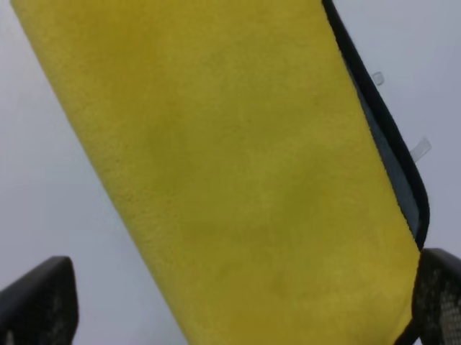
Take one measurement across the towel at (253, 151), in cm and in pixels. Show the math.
True size: about 12.8 cm
Opposite edges: (115, 206), (361, 110)
Size in pixels = sqrt((361 - 115)^2 + (206 - 110)^2) = 264 px
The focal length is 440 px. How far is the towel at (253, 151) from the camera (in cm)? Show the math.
Distance = focal length * true size / size in pixels = 440 * 12.8 / 264 = 21.3 cm
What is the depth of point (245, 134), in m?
0.208
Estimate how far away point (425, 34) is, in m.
0.252
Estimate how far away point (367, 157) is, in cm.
21.9
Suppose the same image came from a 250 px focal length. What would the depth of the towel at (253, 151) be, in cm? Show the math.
Distance = focal length * true size / size in pixels = 250 * 12.8 / 264 = 12.1 cm
